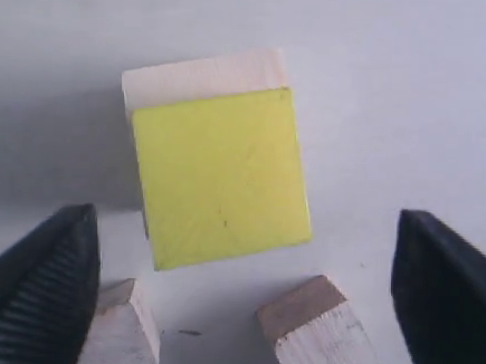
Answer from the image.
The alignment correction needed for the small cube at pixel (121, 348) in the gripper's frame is 68 mm to the left and 154 mm down.
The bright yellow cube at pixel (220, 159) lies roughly 85 mm from the fingertips.
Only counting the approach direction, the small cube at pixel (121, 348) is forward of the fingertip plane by 128 mm.
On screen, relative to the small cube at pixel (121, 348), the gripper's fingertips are higher.
